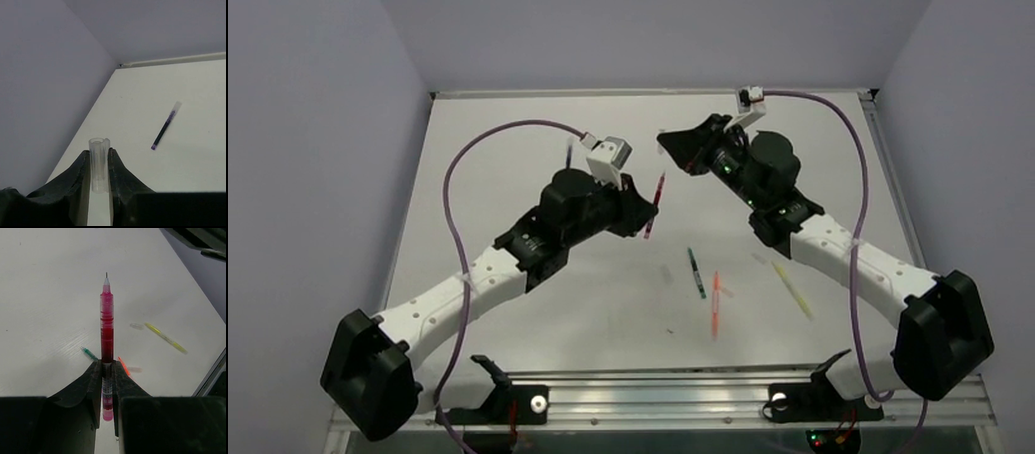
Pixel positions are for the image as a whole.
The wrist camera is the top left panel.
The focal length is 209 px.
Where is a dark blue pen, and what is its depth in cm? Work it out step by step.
Pixel: (165, 126)
Edge pixels: (153, 149), (180, 101)
Apparent size = √((180 − 153)² + (149 − 101)²) = 55 px
Actual size ≈ 14.1 cm
Distance from the camera = focal length × actual size / apparent size = 209 × 14.1 / 55 = 53.6 cm
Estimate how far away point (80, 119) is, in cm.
79.6
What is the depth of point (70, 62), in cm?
73.6
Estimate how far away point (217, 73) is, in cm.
49.4
